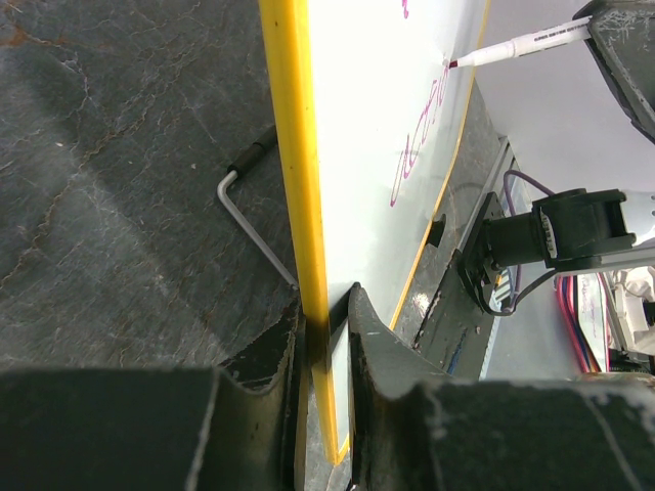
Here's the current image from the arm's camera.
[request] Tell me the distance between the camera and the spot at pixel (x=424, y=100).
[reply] 178mm.
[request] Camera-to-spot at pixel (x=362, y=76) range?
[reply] 96mm.
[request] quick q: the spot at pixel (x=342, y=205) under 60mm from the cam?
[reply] No.
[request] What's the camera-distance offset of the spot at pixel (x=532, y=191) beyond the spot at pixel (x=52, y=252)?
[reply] 625mm.
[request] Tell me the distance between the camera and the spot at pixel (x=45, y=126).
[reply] 163mm.
